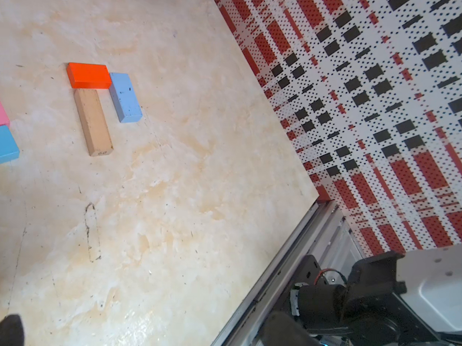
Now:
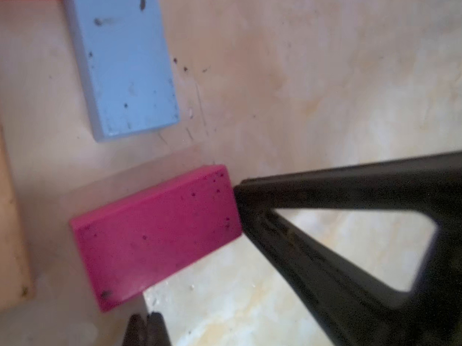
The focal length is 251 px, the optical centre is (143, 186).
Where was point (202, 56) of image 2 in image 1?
[145, 103]
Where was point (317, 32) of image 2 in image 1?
[182, 98]
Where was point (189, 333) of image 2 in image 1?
[154, 182]
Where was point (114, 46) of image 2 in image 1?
[124, 97]
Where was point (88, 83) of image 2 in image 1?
[118, 106]
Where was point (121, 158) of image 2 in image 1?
[126, 127]
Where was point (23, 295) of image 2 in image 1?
[111, 148]
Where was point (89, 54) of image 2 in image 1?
[119, 99]
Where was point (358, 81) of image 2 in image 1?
[201, 114]
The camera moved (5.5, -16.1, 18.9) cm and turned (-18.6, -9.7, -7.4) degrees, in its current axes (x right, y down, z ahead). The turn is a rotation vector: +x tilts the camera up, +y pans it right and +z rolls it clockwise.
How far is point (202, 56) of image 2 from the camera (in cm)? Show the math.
Match in image 1: (145, 103)
Lens distortion: small, but non-square pixels can throw off triangulation
Depth by eye ≈ 10.7 cm
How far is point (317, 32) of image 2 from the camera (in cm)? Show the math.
Match in image 1: (182, 98)
Lens distortion: small, but non-square pixels can throw off triangulation
Depth by eye ≈ 13.5 cm
